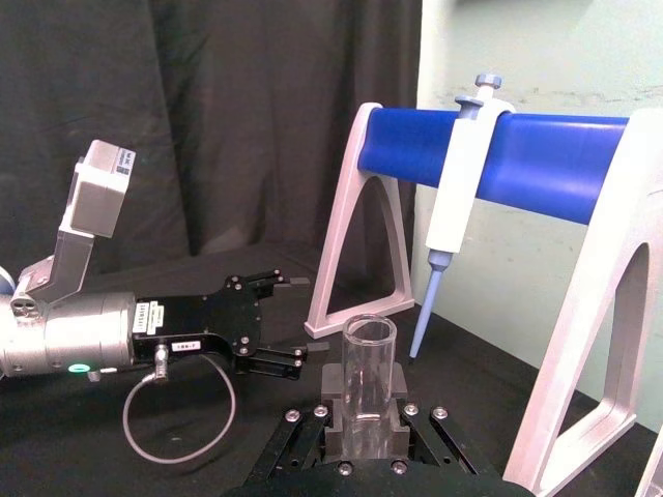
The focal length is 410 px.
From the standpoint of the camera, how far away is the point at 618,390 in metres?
0.35

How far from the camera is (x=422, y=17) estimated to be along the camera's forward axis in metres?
0.81

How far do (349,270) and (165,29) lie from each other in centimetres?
47.8

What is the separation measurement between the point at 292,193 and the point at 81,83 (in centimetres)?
39.6

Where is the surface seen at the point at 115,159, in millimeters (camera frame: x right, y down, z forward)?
(-120, -50, 227)

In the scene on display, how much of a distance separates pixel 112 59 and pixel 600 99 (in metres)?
0.72

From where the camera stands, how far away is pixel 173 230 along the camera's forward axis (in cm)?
72.3

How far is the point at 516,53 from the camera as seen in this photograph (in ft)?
2.27

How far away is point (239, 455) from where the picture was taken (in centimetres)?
34.6

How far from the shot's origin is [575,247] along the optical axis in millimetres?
682

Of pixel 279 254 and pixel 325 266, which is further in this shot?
pixel 279 254

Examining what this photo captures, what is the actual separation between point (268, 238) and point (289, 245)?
0.196 feet

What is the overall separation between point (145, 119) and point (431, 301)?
0.54 m

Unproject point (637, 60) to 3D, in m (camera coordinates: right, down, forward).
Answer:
(0.423, -0.261, 0.558)

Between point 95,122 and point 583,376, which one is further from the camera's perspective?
point 583,376

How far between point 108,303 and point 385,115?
1.034 ft

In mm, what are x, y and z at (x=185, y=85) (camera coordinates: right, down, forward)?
(-238, -270, 666)

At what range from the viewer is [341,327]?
0.53 metres

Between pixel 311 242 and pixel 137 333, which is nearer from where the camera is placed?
pixel 137 333

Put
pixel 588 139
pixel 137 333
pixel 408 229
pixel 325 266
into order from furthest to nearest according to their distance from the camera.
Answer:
pixel 408 229 → pixel 325 266 → pixel 137 333 → pixel 588 139

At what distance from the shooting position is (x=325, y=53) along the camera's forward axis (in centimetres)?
75.5

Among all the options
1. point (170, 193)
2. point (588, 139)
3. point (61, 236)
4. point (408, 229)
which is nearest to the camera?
point (61, 236)

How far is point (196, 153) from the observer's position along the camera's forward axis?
2.335 feet
